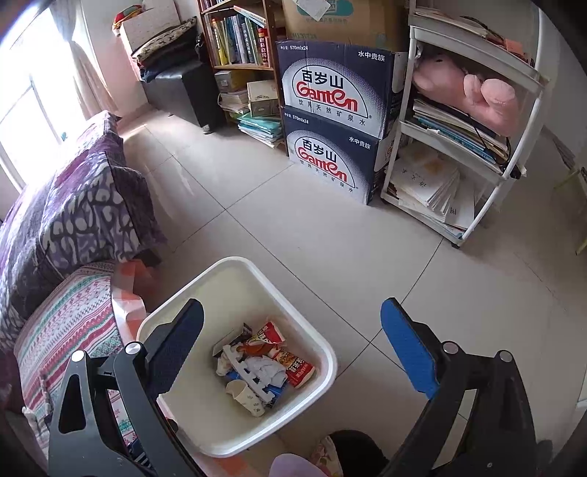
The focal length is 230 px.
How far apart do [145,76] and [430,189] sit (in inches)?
70.56

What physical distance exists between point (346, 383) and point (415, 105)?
637 mm

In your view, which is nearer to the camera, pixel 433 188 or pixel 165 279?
pixel 433 188

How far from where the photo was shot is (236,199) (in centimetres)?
74.8

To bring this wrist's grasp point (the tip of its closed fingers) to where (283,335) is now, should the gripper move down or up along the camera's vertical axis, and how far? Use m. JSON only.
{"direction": "down", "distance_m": 0.156}

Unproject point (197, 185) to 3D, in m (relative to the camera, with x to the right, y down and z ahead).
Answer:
(-0.378, -0.211, 0.815)

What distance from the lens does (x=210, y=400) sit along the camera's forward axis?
0.323 metres

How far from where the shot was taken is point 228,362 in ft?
1.315

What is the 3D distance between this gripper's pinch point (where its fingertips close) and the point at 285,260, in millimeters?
474

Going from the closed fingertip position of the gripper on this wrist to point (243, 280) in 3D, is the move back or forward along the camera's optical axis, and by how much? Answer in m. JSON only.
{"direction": "forward", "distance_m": 0.205}

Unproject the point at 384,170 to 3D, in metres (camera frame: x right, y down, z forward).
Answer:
(0.265, -0.202, 0.601)

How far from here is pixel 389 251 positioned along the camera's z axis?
0.585 metres

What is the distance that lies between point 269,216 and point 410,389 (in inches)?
24.40

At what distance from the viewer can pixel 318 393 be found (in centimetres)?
20.2

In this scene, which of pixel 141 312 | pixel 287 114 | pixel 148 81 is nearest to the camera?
pixel 141 312

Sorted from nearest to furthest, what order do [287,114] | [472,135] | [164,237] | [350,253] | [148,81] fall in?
[472,135], [164,237], [350,253], [287,114], [148,81]

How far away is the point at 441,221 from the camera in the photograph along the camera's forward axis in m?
0.543

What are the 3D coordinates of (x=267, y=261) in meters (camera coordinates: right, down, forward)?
(-0.071, 0.057, 0.606)

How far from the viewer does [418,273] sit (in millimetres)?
540

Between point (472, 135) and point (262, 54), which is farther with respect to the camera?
point (262, 54)

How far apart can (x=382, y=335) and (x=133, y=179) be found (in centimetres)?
71.0

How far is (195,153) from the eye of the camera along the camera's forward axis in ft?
3.148

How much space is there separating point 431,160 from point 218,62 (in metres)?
0.960

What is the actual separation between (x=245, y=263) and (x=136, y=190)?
0.383 m

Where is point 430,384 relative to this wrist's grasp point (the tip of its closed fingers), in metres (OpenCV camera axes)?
(0.047, 0.014, -0.073)

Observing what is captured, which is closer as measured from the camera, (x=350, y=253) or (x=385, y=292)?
(x=385, y=292)

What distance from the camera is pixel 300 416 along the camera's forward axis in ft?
1.254
